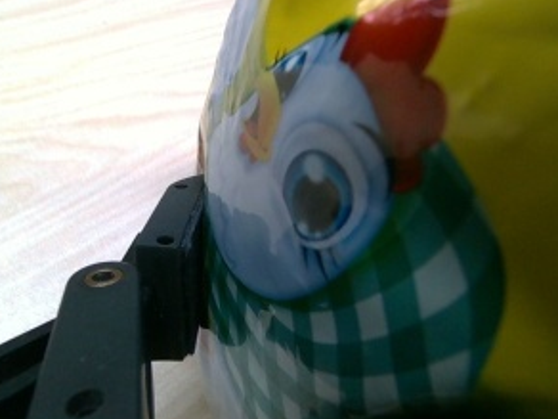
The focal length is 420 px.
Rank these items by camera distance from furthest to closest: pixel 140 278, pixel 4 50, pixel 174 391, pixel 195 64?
pixel 195 64 > pixel 4 50 > pixel 174 391 > pixel 140 278

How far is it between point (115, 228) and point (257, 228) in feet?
0.31

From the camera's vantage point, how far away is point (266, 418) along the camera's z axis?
76 millimetres

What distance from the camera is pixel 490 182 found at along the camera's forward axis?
4.7 centimetres

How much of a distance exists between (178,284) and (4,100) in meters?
0.15

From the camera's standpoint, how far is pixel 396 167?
53mm

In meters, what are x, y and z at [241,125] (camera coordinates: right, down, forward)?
(-0.007, -0.015, 0.076)

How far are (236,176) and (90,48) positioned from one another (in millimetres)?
179

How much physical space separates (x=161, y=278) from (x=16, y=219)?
90 mm

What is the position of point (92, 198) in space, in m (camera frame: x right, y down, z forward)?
(-0.071, -0.004, 0.156)

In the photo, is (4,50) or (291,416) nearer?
(291,416)

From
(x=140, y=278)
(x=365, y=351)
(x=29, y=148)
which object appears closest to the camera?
(x=365, y=351)

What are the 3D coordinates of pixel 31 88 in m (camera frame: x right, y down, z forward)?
(-0.111, -0.054, 0.182)

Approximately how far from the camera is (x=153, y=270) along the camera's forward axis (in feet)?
0.27

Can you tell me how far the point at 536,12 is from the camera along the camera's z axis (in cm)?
4.3

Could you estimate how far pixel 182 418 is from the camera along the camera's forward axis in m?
0.12

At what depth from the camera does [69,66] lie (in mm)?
199

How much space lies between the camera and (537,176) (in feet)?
0.14

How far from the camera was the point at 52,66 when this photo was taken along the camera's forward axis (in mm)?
196

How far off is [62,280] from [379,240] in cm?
11.5

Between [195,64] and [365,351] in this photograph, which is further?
[195,64]

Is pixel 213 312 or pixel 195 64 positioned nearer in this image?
pixel 213 312

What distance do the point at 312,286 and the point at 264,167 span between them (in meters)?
0.02
